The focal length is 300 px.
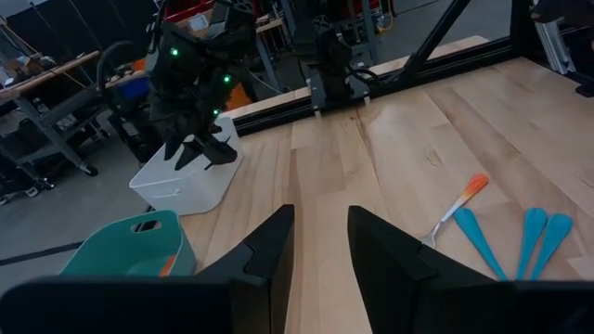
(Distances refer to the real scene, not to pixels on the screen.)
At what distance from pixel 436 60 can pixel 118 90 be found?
10.750 feet

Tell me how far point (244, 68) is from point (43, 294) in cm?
47.9

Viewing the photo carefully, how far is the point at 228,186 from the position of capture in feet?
1.788

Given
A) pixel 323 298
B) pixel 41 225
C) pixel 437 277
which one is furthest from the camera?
pixel 41 225

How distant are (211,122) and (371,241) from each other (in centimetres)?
44.9

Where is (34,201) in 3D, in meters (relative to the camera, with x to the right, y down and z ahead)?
(-2.744, 0.333, 3.090)

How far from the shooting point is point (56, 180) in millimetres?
3394

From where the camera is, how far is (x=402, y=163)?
0.443 metres

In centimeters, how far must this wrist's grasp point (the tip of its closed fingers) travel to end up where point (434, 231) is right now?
26.9

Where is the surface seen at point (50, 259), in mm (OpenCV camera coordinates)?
(-1786, 645, 2139)

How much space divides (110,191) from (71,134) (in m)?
1.218

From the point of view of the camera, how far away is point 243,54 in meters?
0.469

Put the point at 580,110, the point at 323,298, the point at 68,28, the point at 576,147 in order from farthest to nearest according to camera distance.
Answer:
the point at 68,28, the point at 580,110, the point at 576,147, the point at 323,298

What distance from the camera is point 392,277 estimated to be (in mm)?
70

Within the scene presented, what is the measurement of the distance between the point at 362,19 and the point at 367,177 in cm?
383.4

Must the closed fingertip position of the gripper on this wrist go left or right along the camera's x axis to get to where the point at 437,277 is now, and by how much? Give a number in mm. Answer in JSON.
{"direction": "right", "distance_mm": 17}

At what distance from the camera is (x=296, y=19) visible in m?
0.562

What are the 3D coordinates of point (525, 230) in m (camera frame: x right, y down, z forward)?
(0.229, 0.061, 0.300)

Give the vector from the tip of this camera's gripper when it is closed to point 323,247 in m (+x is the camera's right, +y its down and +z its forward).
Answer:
(0.020, 0.076, 0.259)

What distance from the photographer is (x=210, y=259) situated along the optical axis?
413 mm

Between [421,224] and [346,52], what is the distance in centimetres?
38.8

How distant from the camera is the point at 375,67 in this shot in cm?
77.1

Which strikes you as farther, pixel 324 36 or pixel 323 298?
pixel 324 36

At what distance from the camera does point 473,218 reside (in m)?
0.330

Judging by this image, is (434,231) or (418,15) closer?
(434,231)

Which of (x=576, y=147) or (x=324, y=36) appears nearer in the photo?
(x=576, y=147)

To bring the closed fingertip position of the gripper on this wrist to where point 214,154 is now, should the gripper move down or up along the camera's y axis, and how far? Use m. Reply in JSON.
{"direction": "up", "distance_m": 0.043}
